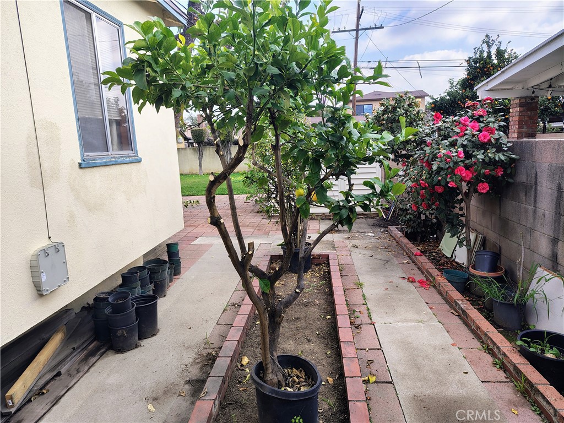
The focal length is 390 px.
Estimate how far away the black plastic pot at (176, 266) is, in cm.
474.4
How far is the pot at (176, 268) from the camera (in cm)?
474.4
